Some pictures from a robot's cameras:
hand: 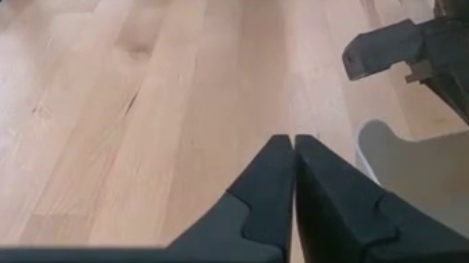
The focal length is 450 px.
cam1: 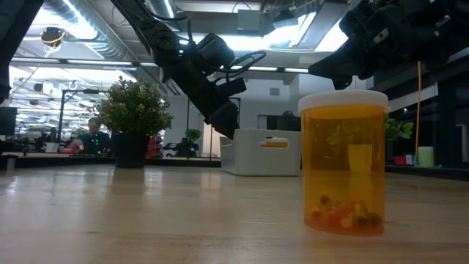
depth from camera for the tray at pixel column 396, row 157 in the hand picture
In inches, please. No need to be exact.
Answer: I'd estimate 11 inches.
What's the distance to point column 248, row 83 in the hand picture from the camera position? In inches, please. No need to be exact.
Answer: It's about 17 inches away.
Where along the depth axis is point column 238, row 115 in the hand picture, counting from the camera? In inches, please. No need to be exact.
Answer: Estimated at 15 inches.
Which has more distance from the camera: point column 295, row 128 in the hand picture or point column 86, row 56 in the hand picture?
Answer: It would be point column 86, row 56 in the hand picture.
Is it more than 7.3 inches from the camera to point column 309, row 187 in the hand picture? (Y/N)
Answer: N
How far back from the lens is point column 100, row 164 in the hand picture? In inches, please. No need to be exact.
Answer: 14 inches or so.
